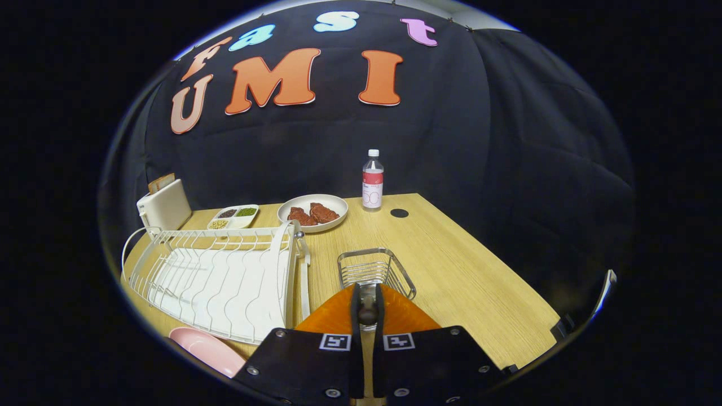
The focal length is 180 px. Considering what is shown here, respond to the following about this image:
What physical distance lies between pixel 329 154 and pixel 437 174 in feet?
1.43

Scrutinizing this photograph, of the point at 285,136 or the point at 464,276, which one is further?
the point at 285,136

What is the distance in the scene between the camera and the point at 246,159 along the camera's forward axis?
0.52m

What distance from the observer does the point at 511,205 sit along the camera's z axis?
590 millimetres

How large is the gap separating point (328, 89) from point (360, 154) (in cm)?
29.2

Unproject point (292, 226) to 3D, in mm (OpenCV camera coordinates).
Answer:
(-114, 29, 274)

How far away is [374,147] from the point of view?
609 mm

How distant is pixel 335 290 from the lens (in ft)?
0.82

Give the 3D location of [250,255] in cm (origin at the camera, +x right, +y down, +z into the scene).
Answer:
(-21.3, 9.6, 28.7)

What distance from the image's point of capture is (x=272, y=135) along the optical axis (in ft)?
1.68

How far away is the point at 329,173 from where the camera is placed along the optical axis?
2.025 ft

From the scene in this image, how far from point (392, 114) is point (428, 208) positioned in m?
0.40

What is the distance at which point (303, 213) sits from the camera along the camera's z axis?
1.562 feet

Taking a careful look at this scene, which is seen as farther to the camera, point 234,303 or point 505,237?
point 505,237

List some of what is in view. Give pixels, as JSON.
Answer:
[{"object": "pink plate", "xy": [209, 349]}, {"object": "wire basket", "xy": [375, 272]}, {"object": "spoon", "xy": [368, 307]}]

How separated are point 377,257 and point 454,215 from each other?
1.939 feet

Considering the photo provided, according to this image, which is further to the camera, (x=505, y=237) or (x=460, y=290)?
(x=505, y=237)

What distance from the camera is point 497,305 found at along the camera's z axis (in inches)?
7.37
